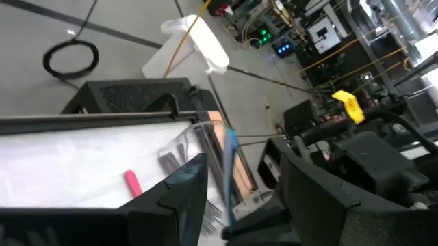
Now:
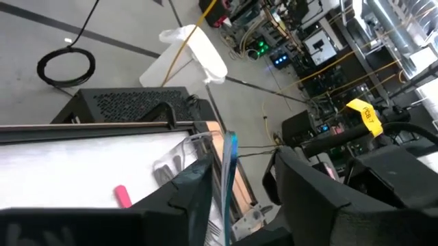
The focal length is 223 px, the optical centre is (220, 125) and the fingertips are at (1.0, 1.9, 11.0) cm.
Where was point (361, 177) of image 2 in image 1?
[340, 159]
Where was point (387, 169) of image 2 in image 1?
[360, 151]
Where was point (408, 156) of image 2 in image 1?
[378, 140]
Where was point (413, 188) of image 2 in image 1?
[381, 165]
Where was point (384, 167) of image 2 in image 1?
[358, 150]
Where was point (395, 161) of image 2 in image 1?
[367, 144]
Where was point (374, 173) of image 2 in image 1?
[350, 155]
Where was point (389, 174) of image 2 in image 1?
[361, 155]
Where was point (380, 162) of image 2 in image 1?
[354, 145]
